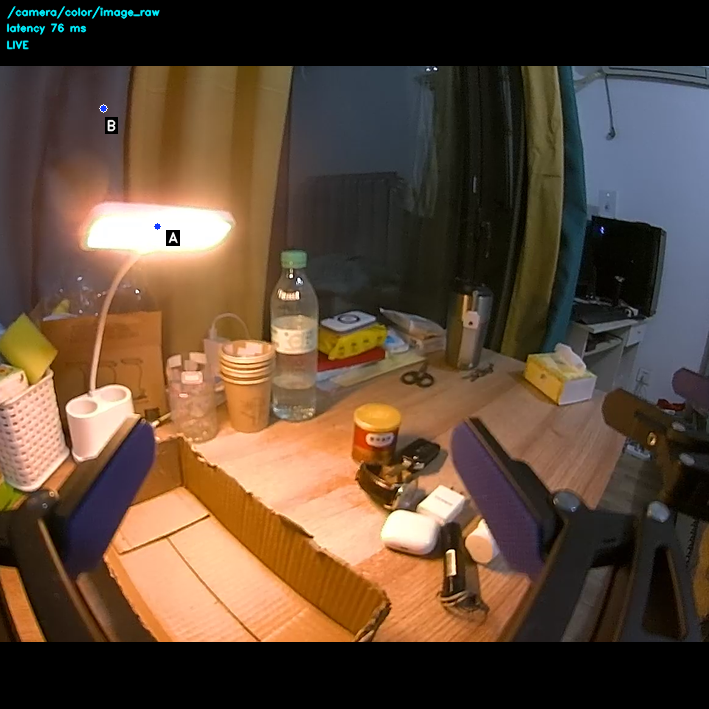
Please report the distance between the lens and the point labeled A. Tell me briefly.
It's roughly 26 centimeters from the lens.
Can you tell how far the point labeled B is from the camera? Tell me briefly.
The depth is 32 centimeters.
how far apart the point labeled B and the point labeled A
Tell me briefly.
It's about 27 centimeters.
